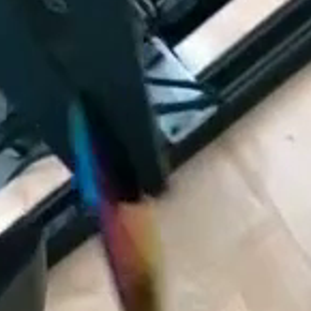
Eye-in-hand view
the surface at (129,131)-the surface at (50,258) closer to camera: The surface at (129,131).
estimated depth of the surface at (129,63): 12.2 centimetres.
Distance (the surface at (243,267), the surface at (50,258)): 19.7 centimetres.
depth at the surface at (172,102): 61.1 centimetres.
